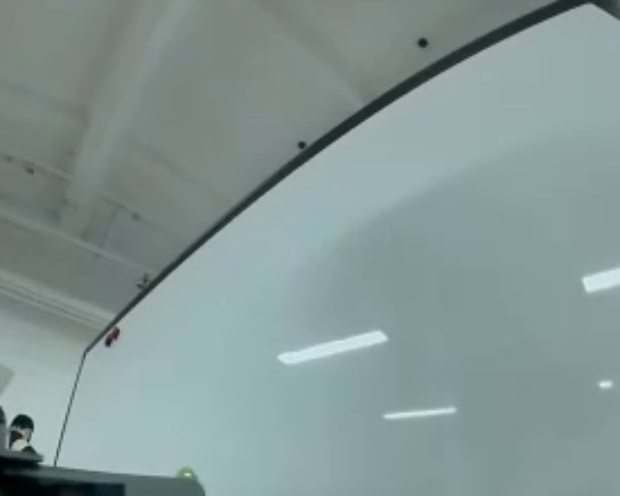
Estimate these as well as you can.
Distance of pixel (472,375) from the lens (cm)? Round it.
Estimated at 14 cm.
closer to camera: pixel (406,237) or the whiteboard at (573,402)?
The whiteboard at (573,402) is nearer the lens.
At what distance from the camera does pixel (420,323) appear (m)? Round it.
Pixel (420,323) sits about 0.18 m away.
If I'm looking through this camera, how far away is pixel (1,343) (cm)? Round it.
Roughly 221 cm from the viewpoint.
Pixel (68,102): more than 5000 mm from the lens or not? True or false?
false
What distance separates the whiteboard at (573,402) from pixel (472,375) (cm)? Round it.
Around 5 cm.
